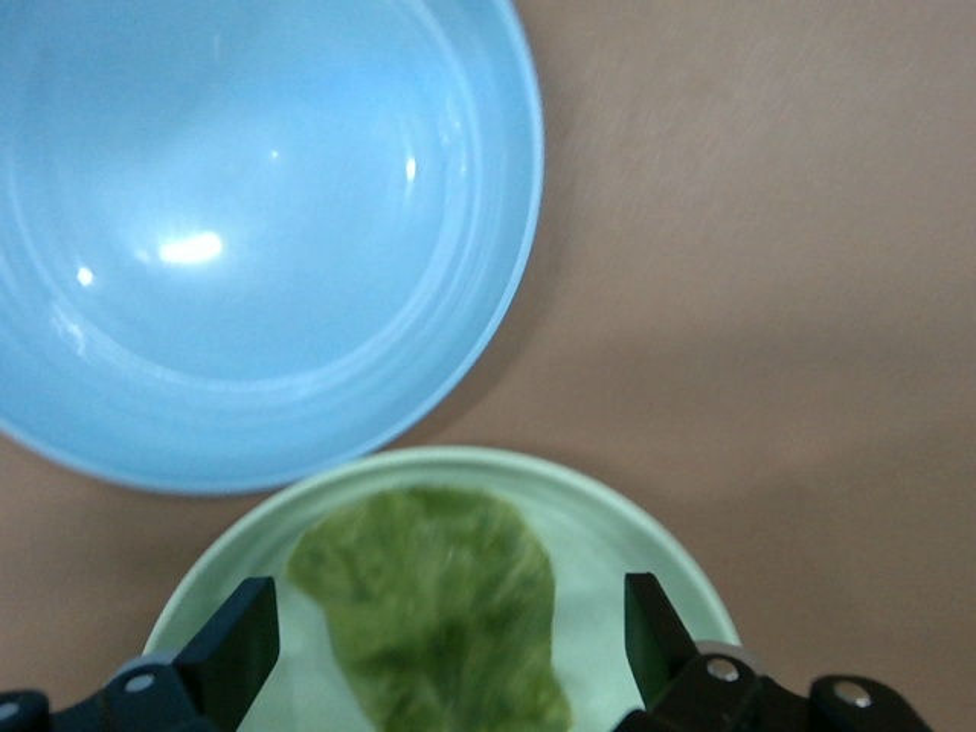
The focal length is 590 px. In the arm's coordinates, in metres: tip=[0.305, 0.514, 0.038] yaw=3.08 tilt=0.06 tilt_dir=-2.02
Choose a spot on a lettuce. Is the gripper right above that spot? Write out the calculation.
Lettuce: at (436, 604)
Where the gripper would land: (455, 547)
Error right in the picture ≈ -0.007 m
Error up in the picture ≈ -0.018 m
Picture right, in the arm's axes = (cos(yaw), sin(yaw)) = (cos(3.08), sin(3.08)) = (-0.998, 0.062)
Picture up, in the arm's axes = (-sin(yaw), cos(yaw)) = (-0.062, -0.998)
Move = error right × picture right + error up × picture up = -0.007 × (-0.998, 0.062) + (-0.018) × (-0.062, -0.998) = (0.008, 0.018) m
Target = tip + move = (0.305, 0.514) + (0.008, 0.018) = (0.313, 0.532) m
Length of the move = √(0.008² + 0.018²) = 0.01970 m
Lined up (within 0.02 m)? 0.01970 < 0.02, so yes
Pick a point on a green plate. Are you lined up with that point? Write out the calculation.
Green plate: at (648, 526)
Where the gripper would land: (455, 547)
Error right in the picture ≈ 0.058 m
Error up in the picture ≈ 0.011 m
Picture right, in the arm's axes = (cos(yaw), sin(yaw)) = (cos(3.08), sin(3.08)) = (-0.998, 0.062)
Picture up, in the arm's axes = (-sin(yaw), cos(yaw)) = (-0.062, -0.998)
Move = error right × picture right + error up × picture up = 0.058 × (-0.998, 0.062) + 0.011 × (-0.062, -0.998) = (-0.059, -0.007) m
Target = tip + move = (0.305, 0.514) + (-0.059, -0.007) = (0.246, 0.507) m
Length of the move = √((-0.059)² + (-0.007)²) = 0.059 m
Lined up (within 0.02 m)? 0.059 ≥ 0.02, so no
